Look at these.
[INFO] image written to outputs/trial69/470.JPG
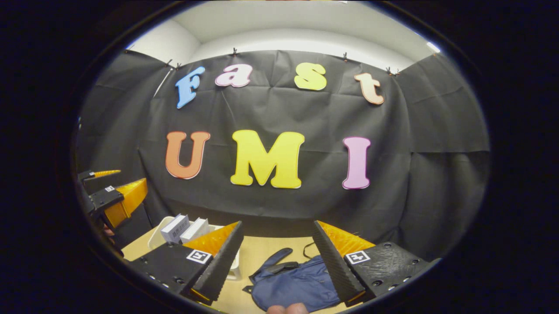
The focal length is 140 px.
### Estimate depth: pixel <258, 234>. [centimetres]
71.6 cm

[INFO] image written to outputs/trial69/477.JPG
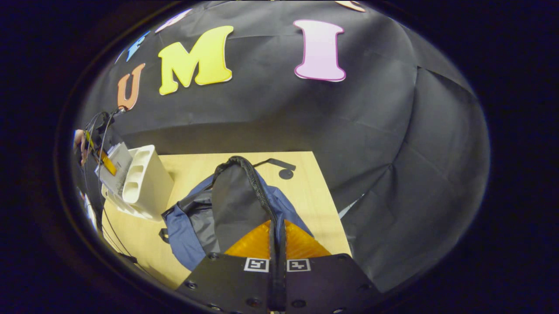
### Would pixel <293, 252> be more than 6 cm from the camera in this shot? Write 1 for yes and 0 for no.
1

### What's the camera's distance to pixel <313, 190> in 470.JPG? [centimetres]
67.4 cm

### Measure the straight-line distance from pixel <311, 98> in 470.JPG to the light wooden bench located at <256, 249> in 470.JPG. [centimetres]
93.9 cm

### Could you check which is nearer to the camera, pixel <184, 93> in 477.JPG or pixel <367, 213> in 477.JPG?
pixel <184, 93> in 477.JPG

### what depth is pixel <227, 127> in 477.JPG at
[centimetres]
52.4 cm

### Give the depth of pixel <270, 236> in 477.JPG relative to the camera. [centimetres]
10.7 cm

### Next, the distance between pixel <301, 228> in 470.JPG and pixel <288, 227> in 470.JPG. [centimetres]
7.1 cm

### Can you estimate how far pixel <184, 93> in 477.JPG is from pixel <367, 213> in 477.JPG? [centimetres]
117.4 cm

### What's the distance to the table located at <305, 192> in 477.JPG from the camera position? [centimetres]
49.4 cm

